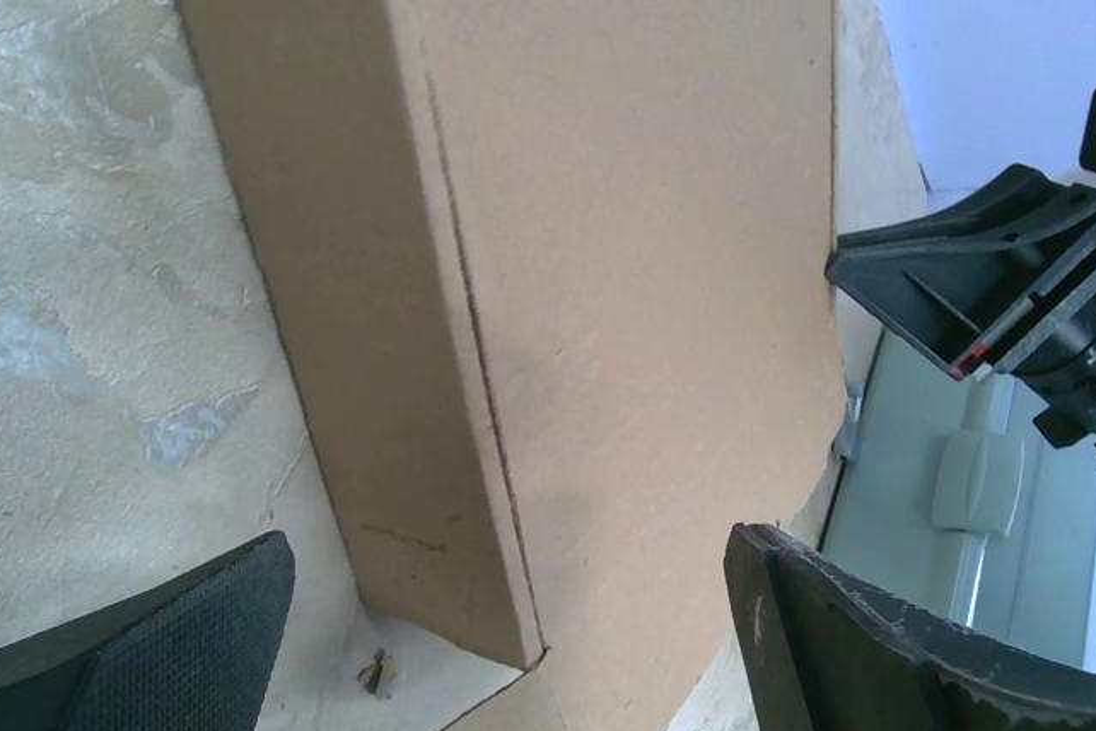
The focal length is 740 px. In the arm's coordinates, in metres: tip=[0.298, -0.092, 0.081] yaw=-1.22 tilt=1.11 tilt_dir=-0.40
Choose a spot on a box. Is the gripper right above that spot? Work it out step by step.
Box: pixel (530, 171)
Where the gripper would land: (297, 487)
Offset right in the image ≈ 0.013 m
Offset up in the image ≈ 0.074 m
Image right, in the arm's axes = (cos(yaw), sin(yaw)) = (cos(-1.22), sin(-1.22)) = (0.344, -0.939)
Image up, in the arm's axes = (-sin(yaw), cos(yaw)) = (0.939, 0.344)
Move = offset right × image right + offset up × image up = 0.013 × (0.344, -0.939) + 0.074 × (0.939, 0.344) = (0.074, 0.013) m
Goal = tip + move = (0.298, -0.092) + (0.074, 0.013) = (0.372, -0.079) m
Distance to move = √(0.074² + 0.013²) = 0.075 m
Lined up (within 0.02 m)? 0.075 ≥ 0.02, so no
